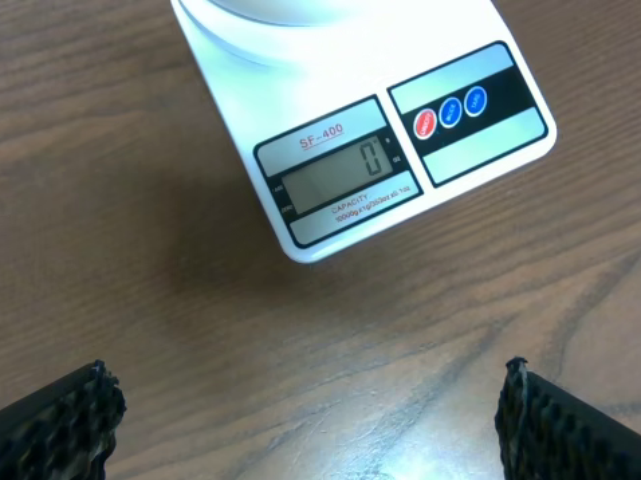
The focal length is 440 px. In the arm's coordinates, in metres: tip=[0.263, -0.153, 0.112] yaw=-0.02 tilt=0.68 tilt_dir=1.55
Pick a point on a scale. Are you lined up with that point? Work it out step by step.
Scale: at (380, 101)
Where the gripper would land if lowered vertically: (310, 365)
Gap right in the picture ≈ 0.033 m
Gap up in the picture ≈ 0.129 m
Picture right, in the arm's axes = (cos(yaw), sin(yaw)) = (cos(-0.02), sin(-0.02)) = (1.000, -0.020)
Picture up, in the arm's axes = (-sin(yaw), cos(yaw)) = (0.020, 1.000)
Move = gap right * picture right + gap up * picture up = 0.033 * (1.000, -0.020) + 0.129 * (0.020, 1.000) = (0.036, 0.128) m
Goal = tip + move = (0.263, -0.153) + (0.036, 0.128) = (0.299, -0.025) m
Distance to move = sqrt(0.036^2 + 0.128^2) = 0.133 m
Lined up (within 0.02 m)? 0.133 >= 0.02, so no
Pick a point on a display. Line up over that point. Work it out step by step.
Display: at (346, 169)
Where the gripper would land if lowered vertically: (310, 365)
Gap right in the picture ≈ 0.016 m
Gap up in the picture ≈ 0.093 m
Picture right, in the arm's axes = (cos(yaw), sin(yaw)) = (cos(-0.02), sin(-0.02)) = (1.000, -0.020)
Picture up, in the arm's axes = (-sin(yaw), cos(yaw)) = (0.020, 1.000)
Move = gap right * picture right + gap up * picture up = 0.016 * (1.000, -0.020) + 0.093 * (0.020, 1.000) = (0.018, 0.093) m
Goal = tip + move = (0.263, -0.153) + (0.018, 0.093) = (0.281, -0.060) m
Distance to move = sqrt(0.018^2 + 0.093^2) = 0.095 m
Already lined up (within 0.02 m)? 0.095 >= 0.02, so no
